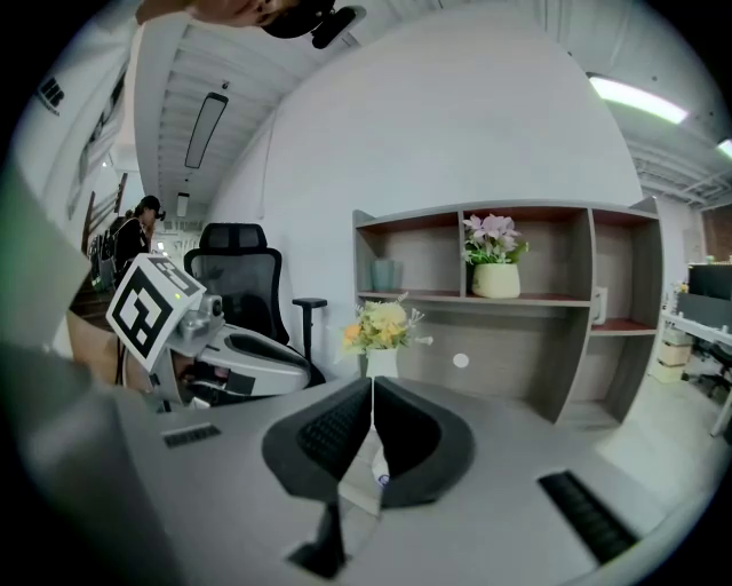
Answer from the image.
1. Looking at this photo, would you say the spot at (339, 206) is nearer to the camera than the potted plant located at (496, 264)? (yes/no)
no
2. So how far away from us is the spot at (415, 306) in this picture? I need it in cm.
56.1 cm
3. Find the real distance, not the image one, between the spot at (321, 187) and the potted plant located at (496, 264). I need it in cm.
80.9 cm
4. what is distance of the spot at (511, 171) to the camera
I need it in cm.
35.4 cm
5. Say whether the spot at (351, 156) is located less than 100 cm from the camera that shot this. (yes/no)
yes
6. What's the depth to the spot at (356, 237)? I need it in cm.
51.7 cm
